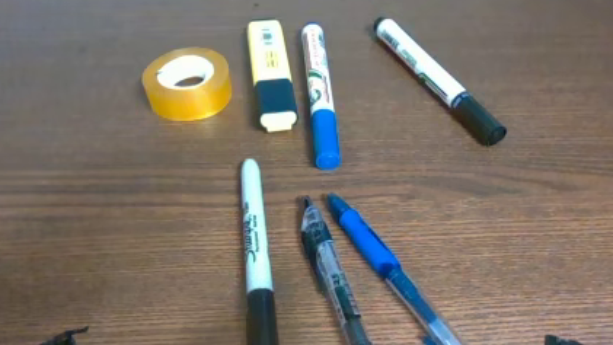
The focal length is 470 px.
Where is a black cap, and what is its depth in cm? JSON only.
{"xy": [485, 127], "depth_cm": 28.9}
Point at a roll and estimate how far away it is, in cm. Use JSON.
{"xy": [187, 76], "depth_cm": 30.8}
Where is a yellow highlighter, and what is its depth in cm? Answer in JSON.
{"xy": [265, 31], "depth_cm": 34.4}
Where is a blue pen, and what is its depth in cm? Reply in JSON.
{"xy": [313, 37], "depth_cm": 34.1}
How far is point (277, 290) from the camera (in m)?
0.23
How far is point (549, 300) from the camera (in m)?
0.23
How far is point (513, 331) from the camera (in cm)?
21.9
